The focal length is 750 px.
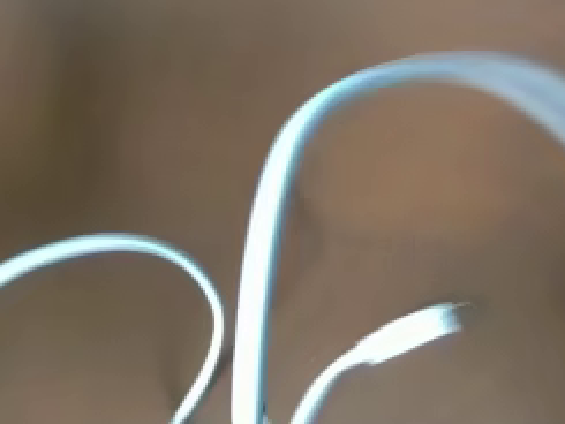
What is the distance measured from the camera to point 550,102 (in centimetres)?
25.0

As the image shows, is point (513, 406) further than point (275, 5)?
No

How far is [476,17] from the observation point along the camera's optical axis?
273 millimetres

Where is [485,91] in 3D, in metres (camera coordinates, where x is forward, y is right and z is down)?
(0.261, 0.068, -0.041)

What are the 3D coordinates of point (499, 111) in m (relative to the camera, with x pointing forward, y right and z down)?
(0.255, 0.071, -0.033)

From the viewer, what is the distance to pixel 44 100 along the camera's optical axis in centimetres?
33.2

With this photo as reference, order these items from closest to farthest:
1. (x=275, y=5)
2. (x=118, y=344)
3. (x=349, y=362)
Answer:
(x=349, y=362) → (x=118, y=344) → (x=275, y=5)

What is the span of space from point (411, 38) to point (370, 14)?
2.1cm

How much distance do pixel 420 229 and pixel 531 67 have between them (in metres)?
0.066

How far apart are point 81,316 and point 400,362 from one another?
121mm

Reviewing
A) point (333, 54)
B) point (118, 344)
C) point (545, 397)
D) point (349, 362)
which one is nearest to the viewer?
point (545, 397)

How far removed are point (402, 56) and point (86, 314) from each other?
151mm

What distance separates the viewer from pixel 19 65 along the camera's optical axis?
0.348 meters

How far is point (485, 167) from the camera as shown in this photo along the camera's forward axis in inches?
9.81

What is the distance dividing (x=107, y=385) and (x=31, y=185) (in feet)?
0.330

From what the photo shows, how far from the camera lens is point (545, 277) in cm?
22.8

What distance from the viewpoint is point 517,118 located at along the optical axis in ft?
0.826

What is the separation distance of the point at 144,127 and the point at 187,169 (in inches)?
1.24

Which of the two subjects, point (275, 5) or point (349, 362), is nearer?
point (349, 362)

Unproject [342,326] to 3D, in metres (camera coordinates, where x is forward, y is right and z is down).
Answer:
(0.242, 0.019, 0.037)

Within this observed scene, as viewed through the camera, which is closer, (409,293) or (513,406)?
(513,406)

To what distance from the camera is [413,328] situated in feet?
0.770

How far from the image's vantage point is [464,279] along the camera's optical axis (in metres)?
0.236
